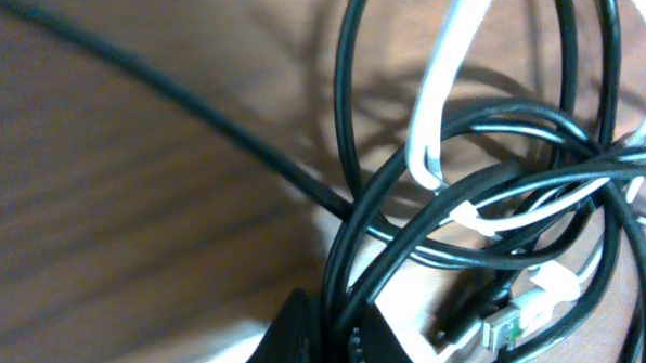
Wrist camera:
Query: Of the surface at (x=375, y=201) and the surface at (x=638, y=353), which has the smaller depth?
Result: Looks like the surface at (x=375, y=201).
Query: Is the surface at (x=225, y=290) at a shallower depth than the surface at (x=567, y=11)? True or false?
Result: true
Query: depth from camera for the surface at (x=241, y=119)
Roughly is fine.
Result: 9 cm.
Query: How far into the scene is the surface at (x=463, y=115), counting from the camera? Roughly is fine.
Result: Approximately 10 cm.
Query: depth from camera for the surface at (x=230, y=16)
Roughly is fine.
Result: I'd estimate 9 cm.
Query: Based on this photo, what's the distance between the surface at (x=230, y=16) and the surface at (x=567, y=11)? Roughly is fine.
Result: ~11 cm
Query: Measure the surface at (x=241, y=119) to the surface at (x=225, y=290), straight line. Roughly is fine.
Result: roughly 5 cm
